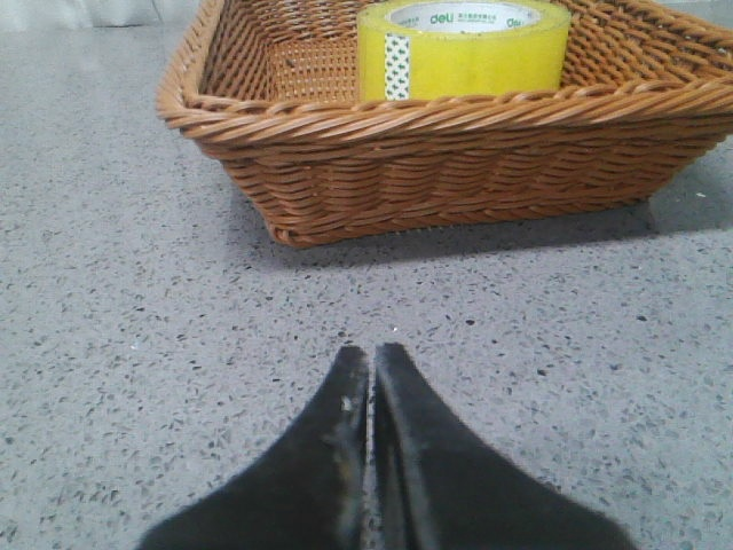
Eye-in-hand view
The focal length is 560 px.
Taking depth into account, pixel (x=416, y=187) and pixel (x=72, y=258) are 6 inches apart.
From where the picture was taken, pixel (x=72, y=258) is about 9 inches away.
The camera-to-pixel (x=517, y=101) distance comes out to 7 inches.
